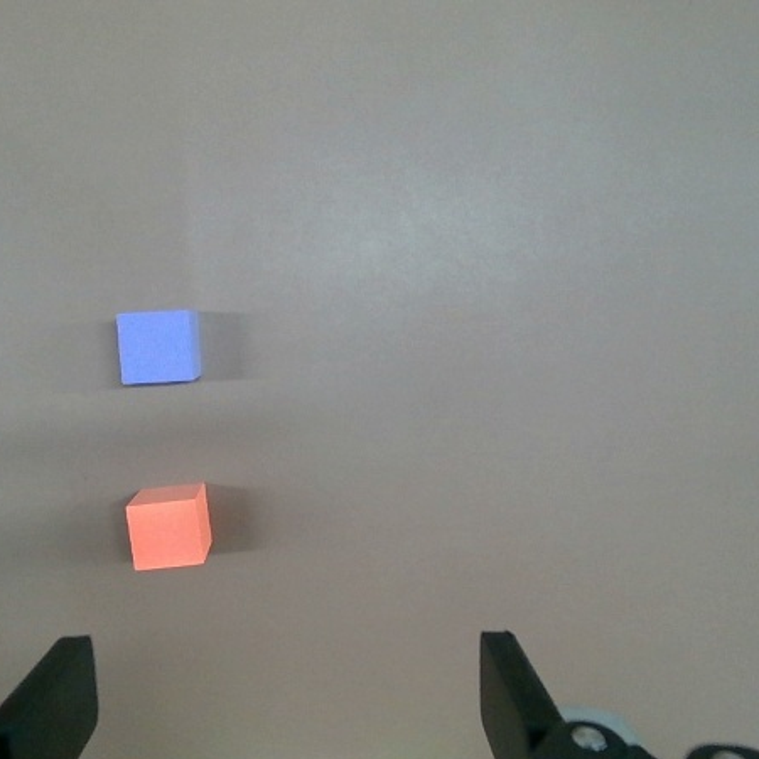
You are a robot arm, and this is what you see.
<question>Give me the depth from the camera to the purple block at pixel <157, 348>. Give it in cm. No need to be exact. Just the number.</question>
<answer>56</answer>
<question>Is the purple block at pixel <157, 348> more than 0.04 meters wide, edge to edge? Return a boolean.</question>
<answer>True</answer>
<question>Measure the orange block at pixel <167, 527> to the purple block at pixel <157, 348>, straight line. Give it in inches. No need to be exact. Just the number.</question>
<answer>6</answer>
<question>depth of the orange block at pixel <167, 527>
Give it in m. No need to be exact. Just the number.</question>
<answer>0.58</answer>
